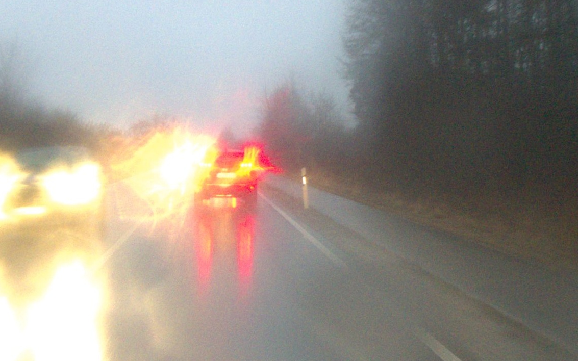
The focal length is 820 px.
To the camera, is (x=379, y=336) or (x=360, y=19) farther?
(x=360, y=19)

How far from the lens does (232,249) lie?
21.6m

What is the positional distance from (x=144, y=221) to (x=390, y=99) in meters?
16.6

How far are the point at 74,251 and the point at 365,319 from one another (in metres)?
8.82

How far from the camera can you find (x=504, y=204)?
21941 millimetres

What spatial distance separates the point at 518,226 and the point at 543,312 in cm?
1057

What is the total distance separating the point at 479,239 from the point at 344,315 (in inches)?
369

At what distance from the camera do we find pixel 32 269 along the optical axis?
15031mm

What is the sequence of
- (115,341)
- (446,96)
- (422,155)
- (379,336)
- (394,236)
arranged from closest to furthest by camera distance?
(115,341), (379,336), (394,236), (446,96), (422,155)

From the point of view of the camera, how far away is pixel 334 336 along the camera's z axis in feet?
23.4

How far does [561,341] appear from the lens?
25.3 feet

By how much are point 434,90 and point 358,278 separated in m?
22.6

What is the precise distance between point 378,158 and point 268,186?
3858cm

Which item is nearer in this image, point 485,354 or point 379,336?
point 485,354

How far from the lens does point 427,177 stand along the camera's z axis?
48.7 meters

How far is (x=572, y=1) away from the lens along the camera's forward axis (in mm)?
17136

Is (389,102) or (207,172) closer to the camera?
(207,172)

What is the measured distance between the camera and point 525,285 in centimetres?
1091

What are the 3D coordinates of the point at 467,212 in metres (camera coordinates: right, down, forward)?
(5.04, 0.87, 23.82)

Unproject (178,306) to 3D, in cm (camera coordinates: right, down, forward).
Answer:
(-110, 119, 815)

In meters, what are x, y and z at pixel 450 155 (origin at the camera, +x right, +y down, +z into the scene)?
(8.65, -1.30, 44.89)

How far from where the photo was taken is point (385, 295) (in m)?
8.92

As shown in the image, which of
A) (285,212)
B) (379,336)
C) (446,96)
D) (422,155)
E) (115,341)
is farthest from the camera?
(422,155)
